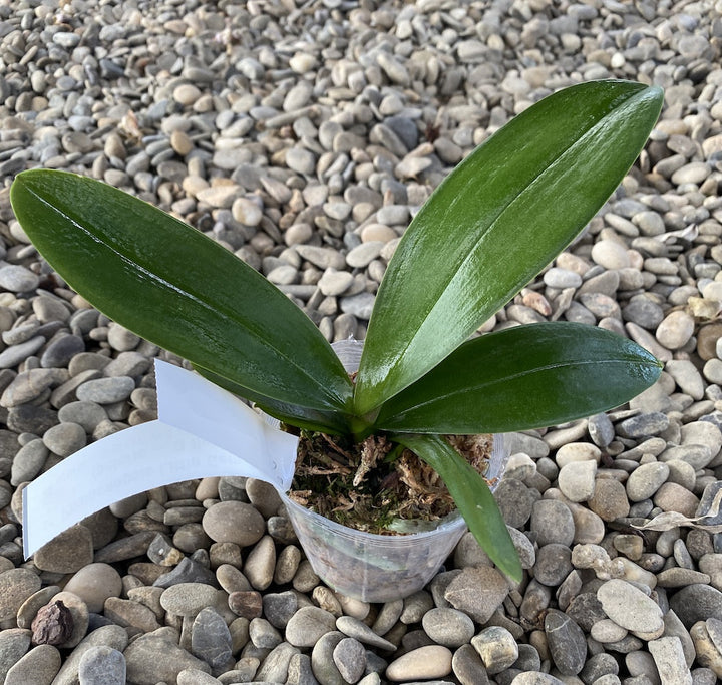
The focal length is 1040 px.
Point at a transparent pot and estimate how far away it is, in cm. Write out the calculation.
Pixel: (374, 551)
Opposite edges: (354, 597), (362, 344)
Size in pixels = sqrt((362 - 354)^2 + (597 - 344)^2) = 253 px
True size ≈ 10.7 cm
Depth = focal length * true size / size in pixels = 1040 * 10.7 / 253 = 44.0 cm
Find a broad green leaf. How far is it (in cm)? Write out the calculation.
Pixel: (178, 288)
Opposite edges: (13, 186), (350, 396)
Size in pixels = sqrt((350 - 13)^2 + (396 - 186)^2) = 397 px
True size ≈ 14.7 cm
Depth = focal length * true size / size in pixels = 1040 * 14.7 / 397 = 38.5 cm
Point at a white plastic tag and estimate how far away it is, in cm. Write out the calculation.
Pixel: (159, 456)
Opposite edges: (23, 504), (262, 418)
Size in pixels = sqrt((262 - 23)^2 + (504 - 418)^2) = 254 px
True size ≈ 8.9 cm
Depth = focal length * true size / size in pixels = 1040 * 8.9 / 254 = 36.4 cm
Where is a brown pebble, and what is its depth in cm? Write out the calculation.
Pixel: (52, 624)
Opposite edges: (37, 644), (65, 606)
Size in pixels = sqrt((65 - 37)^2 + (644 - 606)^2) = 47 px
True size ≈ 2.0 cm
Depth = focal length * true size / size in pixels = 1040 * 2.0 / 47 = 44.3 cm
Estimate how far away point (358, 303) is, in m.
0.613
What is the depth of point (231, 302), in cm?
40.0
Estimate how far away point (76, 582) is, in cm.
46.7
